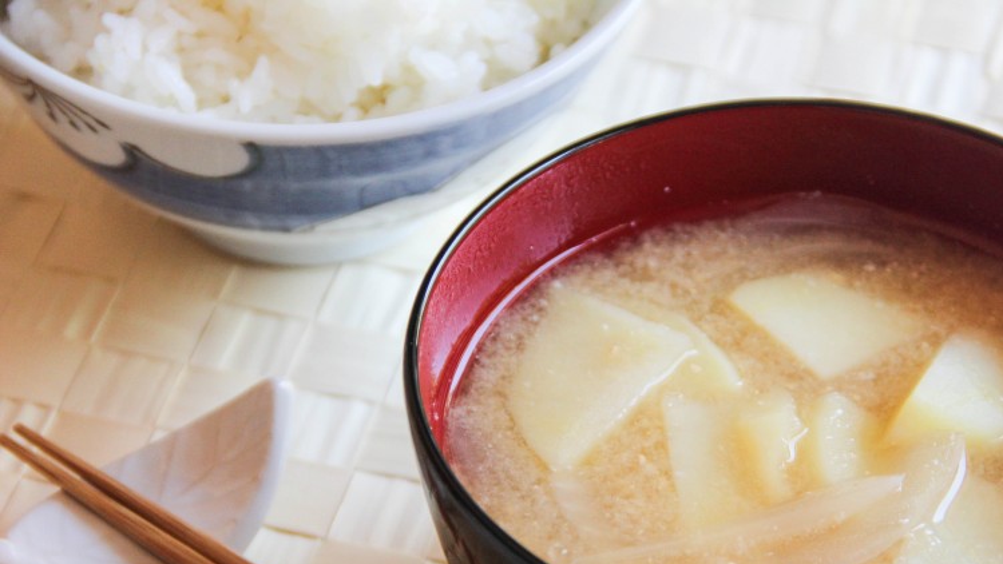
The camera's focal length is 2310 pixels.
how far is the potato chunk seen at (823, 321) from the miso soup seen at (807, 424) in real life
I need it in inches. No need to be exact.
1 inch
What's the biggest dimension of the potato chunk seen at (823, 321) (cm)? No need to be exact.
3 centimeters
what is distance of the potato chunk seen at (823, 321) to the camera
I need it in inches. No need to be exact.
14 inches
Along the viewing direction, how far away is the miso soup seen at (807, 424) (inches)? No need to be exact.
14 inches
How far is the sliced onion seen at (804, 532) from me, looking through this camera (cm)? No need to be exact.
33 centimeters
